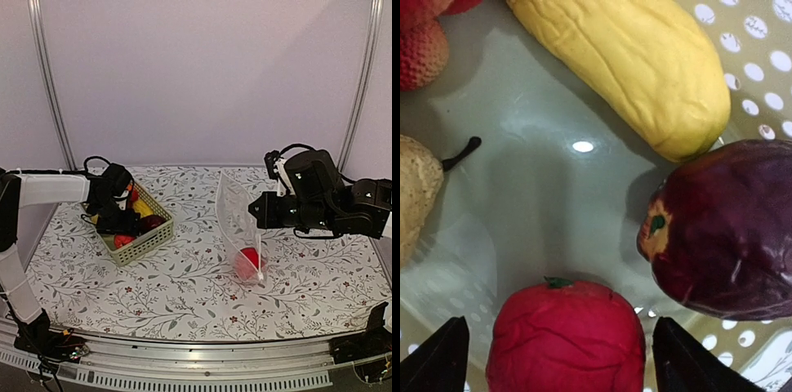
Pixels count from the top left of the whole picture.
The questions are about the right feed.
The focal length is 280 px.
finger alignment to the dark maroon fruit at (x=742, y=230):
Right by 5 centimeters; up by 5 centimeters.
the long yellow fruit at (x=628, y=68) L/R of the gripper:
Right.
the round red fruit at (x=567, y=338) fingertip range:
2 centimeters.
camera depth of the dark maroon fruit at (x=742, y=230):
7 centimeters.
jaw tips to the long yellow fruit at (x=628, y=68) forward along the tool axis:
3 centimeters.
